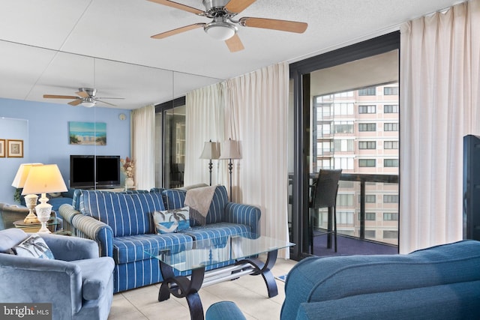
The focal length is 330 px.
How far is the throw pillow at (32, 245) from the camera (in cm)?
233.6
